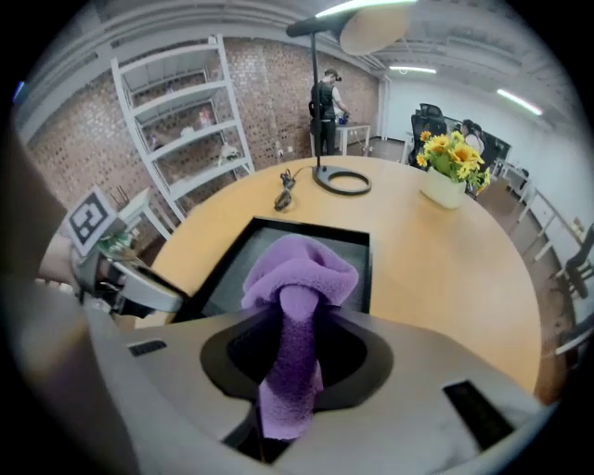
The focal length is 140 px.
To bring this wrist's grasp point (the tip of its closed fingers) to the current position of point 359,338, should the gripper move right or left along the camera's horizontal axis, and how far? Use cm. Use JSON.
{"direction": "right", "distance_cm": 3.6}

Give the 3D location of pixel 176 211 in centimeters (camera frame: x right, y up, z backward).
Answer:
(-120.5, 23.2, -112.5)

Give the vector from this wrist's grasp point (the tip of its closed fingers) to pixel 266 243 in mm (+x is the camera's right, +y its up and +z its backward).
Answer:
(-50, 36, -145)

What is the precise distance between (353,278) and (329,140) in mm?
2551

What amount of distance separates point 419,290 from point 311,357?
18.3 cm

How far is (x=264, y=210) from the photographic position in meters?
0.343

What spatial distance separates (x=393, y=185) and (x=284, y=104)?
260.2 cm

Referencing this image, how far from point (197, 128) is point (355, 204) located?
215.6 cm

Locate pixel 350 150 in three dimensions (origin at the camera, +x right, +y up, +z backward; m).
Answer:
(1.308, 2.100, -3.086)

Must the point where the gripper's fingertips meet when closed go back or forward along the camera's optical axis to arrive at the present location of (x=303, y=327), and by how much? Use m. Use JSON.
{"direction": "back", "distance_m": 0.021}

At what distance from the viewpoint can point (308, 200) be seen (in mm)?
349

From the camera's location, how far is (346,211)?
30.1 centimetres

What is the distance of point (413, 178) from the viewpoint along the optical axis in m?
0.379

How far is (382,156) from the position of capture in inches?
105.94

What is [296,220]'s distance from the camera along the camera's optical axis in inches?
11.78

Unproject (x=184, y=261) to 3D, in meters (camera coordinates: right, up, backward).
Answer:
(-0.255, -0.060, -0.260)

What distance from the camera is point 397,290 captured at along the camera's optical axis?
0.166m

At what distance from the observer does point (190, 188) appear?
1185 millimetres

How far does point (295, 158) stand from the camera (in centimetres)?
255.5

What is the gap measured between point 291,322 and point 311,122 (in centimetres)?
264.6

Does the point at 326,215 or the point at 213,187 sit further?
the point at 213,187

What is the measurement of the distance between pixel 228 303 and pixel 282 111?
2.795 meters

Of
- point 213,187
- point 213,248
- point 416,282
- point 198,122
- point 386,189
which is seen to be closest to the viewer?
point 416,282

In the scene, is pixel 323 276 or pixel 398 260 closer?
pixel 323 276

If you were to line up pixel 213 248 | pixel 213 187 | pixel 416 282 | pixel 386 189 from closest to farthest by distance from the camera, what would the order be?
pixel 416 282
pixel 213 248
pixel 386 189
pixel 213 187

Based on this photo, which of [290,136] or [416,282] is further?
[290,136]

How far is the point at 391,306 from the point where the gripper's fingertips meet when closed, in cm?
14.5
